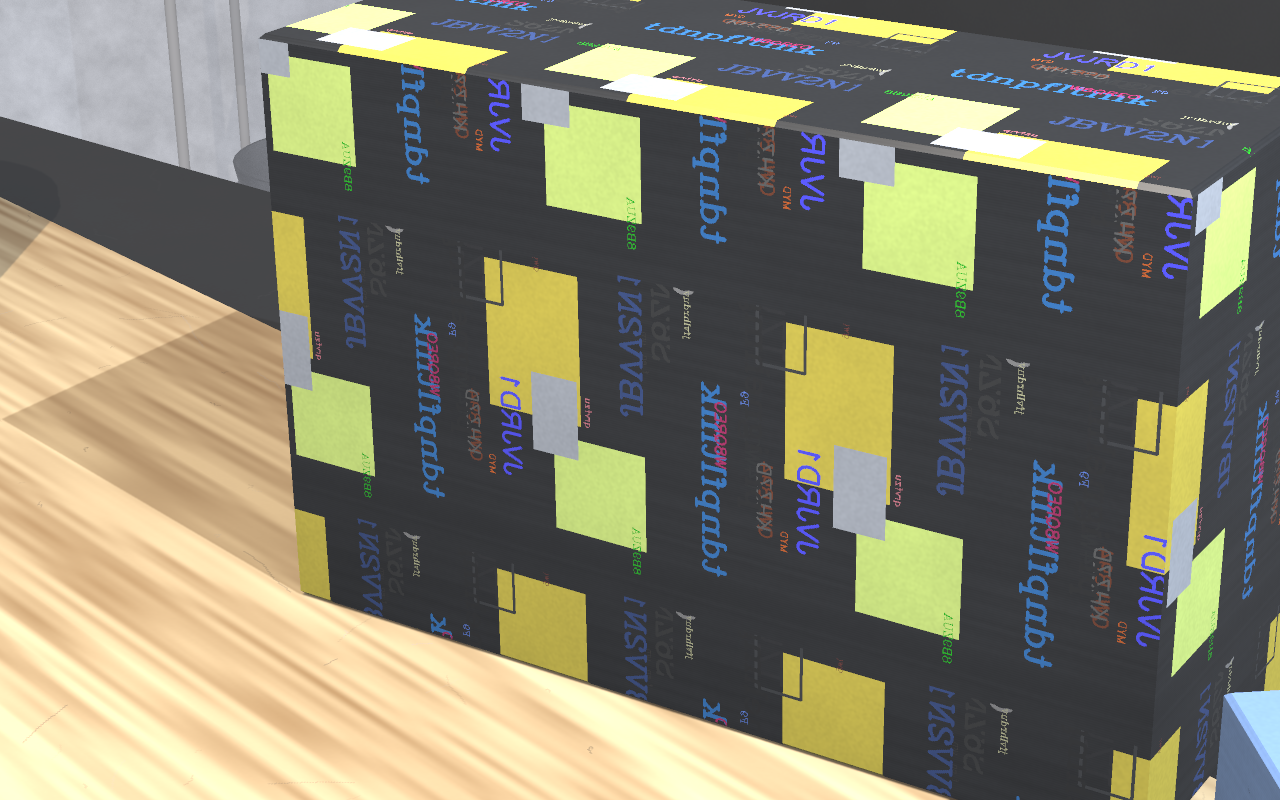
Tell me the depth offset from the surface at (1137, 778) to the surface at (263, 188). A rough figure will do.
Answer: Something like 2013 millimeters.
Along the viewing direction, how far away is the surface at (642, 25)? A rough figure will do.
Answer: The depth is 414 millimeters.
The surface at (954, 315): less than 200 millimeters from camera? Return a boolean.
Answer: False
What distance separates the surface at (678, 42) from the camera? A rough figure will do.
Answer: The surface at (678, 42) sits about 404 millimeters away.
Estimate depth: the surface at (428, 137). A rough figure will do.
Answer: Around 400 millimeters.
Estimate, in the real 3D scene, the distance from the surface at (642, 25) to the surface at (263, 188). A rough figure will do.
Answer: Best guess: 2002 millimeters.
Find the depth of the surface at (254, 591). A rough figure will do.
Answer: Around 455 millimeters.
